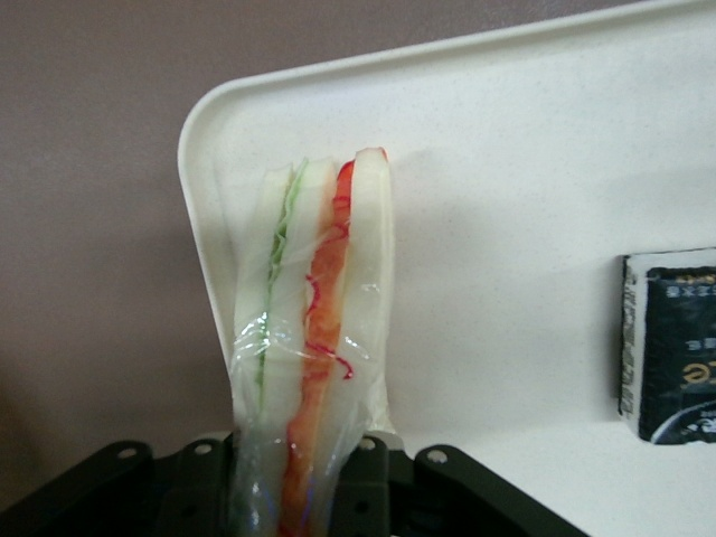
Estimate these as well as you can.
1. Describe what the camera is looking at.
A sandwich in clear plastic wrap, with red and green fillings between slices of white bread, is between the dark jaws of a gripper. It is over a pale tray with rounded corners, which rests on a brownish surface. A dark packet with light printing is partly visible at the right edge.
2. Taking the spot at pixel x=363, y=359 as the closer one, how much farther is the spot at pixel x=177, y=99?
0.057 m
3. Is the spot at pixel x=339, y=394 more than 0.06 m from where the picture was taken? Yes or no?
yes
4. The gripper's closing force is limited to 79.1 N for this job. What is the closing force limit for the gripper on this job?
The closing force limit is 79.1 N.
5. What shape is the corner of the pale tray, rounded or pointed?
Rounded
6. Can you tell how far the sandwich at x=314, y=323 is from the camera?
0.137 m
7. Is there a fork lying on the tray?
No, no fork is visible.
